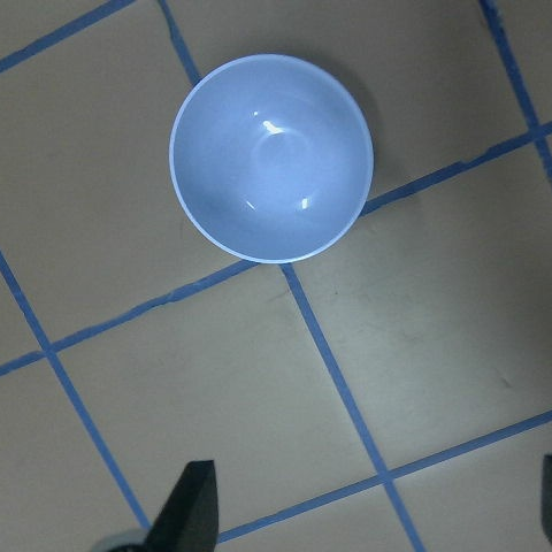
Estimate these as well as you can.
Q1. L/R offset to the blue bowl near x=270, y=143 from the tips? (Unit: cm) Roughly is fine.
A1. left by 7

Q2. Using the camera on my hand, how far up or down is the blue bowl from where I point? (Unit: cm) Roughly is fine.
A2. up by 14

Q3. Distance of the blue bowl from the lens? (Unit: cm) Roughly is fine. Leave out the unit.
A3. 45

